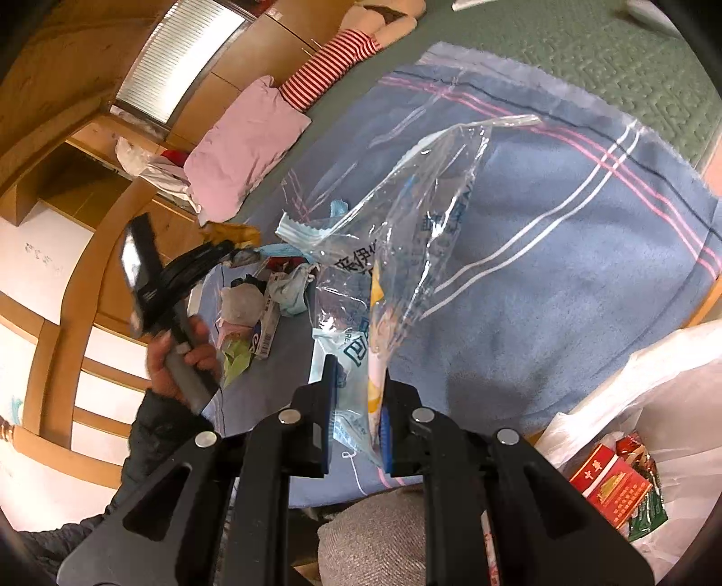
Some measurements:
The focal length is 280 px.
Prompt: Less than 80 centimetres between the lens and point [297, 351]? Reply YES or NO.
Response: YES

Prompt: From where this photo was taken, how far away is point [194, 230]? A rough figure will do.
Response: 101 centimetres, roughly.

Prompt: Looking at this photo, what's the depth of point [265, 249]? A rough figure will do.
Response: It's 35 centimetres away.

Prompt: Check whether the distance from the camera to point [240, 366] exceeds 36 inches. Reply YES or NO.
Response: NO

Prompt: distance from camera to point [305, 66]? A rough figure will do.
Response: About 79 centimetres from the camera.

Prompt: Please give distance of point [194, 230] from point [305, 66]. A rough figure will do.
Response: It comes to 81 centimetres.

